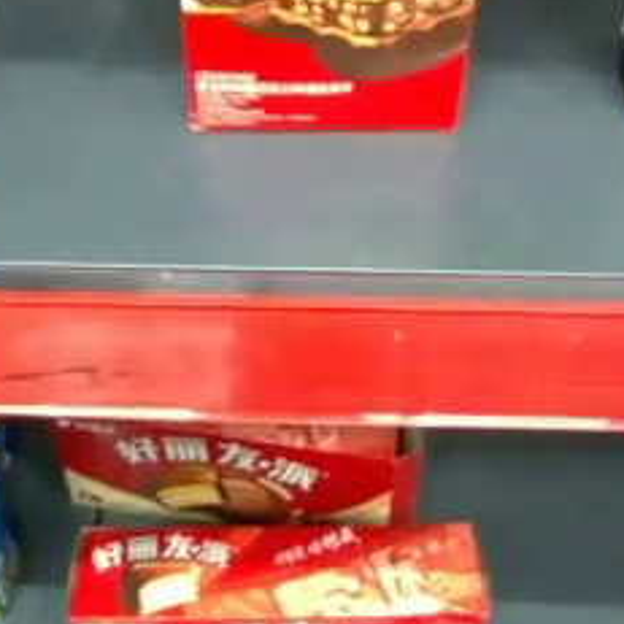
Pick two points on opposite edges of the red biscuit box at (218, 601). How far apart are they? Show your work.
Real span: about 24.3 cm
Opposite edges: (71, 601), (487, 601)
Span in pixels = 487 - 71 = 416 px
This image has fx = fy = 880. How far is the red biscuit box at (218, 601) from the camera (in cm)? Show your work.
Depth = focal length * real span / span in pixels = 880 * 24.3 / 416 = 51.4 cm
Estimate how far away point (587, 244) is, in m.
0.29
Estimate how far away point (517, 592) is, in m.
0.62
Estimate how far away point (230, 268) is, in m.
0.28
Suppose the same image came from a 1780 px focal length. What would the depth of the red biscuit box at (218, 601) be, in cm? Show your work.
Depth = focal length * real span / span in pixels = 1780 * 24.3 / 416 = 104.0 cm
